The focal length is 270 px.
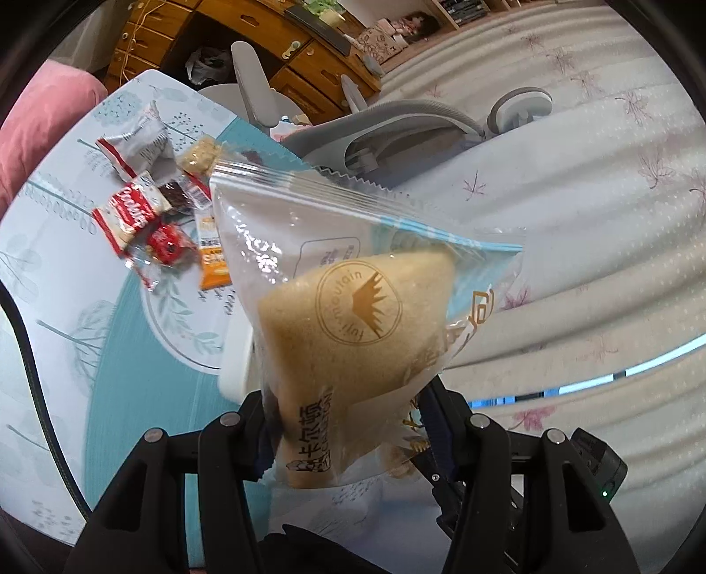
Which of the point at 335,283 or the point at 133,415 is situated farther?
the point at 133,415

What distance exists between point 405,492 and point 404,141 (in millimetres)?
920

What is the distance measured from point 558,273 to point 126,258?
1.864ft

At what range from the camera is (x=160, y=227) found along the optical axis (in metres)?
0.23

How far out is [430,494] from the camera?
0.35m

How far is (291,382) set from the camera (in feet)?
0.25

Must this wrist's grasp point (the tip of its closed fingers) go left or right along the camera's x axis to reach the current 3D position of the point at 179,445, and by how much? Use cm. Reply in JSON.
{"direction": "left", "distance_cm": 5.5}

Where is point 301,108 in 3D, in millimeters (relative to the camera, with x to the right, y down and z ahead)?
(-210, -799, 915)

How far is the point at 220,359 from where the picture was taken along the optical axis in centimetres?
28.0

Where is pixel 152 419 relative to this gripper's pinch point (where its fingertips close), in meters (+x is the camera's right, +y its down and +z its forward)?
(-0.201, 0.085, 0.068)

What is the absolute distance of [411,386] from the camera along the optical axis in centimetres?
9.4

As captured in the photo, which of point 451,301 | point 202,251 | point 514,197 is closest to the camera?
point 451,301

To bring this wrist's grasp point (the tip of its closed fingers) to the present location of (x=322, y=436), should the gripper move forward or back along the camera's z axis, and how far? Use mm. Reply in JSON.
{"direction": "back", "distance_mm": 43}

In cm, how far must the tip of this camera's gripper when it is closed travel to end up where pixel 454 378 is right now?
32.4

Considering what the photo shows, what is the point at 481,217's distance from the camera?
49.1 centimetres

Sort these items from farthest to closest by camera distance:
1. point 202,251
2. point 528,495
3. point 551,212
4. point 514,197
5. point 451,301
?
point 514,197 → point 551,212 → point 202,251 → point 451,301 → point 528,495

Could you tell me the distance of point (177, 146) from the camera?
11.00 inches

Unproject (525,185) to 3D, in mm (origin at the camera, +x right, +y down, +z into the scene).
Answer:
(334, -219, 410)

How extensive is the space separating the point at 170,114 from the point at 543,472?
0.52 meters

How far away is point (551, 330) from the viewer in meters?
0.30

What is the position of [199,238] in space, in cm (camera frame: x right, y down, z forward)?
(-17.7, -7.2, 27.6)

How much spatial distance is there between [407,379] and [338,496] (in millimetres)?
367

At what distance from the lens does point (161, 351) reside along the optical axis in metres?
0.23

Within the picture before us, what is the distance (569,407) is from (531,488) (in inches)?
12.04

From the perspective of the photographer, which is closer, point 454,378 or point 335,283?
point 335,283

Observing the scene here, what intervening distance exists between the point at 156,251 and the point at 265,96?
1.261ft

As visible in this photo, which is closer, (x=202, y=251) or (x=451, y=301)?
(x=451, y=301)
